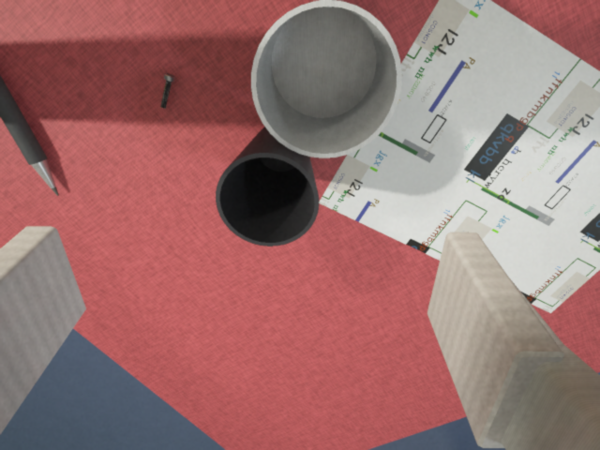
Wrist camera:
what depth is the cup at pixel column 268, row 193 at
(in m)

0.327 meters

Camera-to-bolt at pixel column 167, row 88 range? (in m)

0.327 meters

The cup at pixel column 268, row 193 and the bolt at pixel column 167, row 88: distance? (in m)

0.122 meters

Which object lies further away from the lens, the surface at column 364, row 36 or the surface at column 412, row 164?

The surface at column 412, row 164

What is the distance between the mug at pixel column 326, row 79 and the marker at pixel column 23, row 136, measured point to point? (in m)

0.271 meters

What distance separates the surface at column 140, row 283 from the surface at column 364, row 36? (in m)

0.344 meters

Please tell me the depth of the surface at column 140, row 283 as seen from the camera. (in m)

0.441 meters

